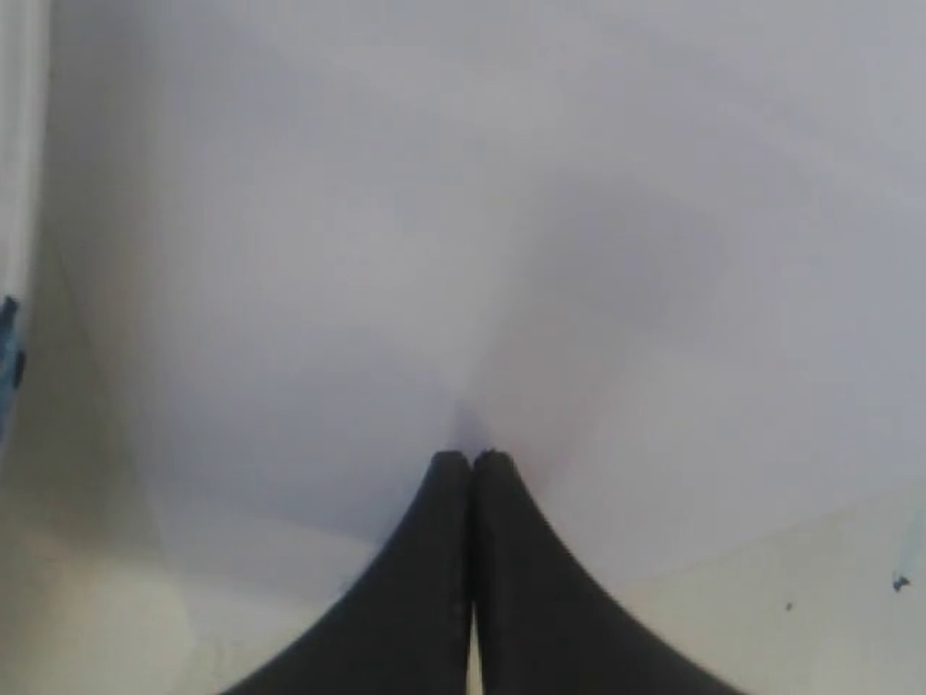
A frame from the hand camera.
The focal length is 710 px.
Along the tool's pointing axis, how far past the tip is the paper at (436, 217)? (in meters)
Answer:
0.019 meters.
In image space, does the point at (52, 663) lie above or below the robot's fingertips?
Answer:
Below.
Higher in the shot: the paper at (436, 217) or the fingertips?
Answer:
The paper at (436, 217).
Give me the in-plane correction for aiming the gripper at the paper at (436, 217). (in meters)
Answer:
Left by 0.006 meters, up by 0.045 meters.
